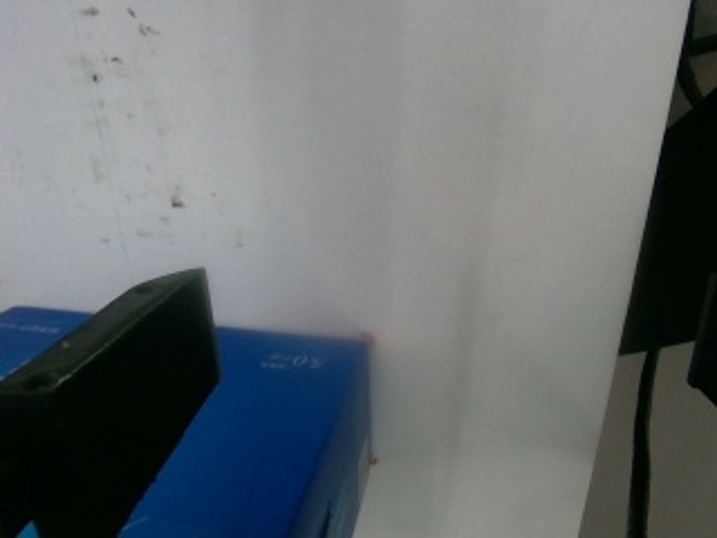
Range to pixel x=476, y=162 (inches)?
9.5 in

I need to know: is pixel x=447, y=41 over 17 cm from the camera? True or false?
true

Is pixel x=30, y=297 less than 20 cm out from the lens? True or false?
false

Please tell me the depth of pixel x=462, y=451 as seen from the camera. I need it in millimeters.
310 mm

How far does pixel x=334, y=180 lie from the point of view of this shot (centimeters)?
26.2 cm

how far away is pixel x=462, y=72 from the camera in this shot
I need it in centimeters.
22.9 cm

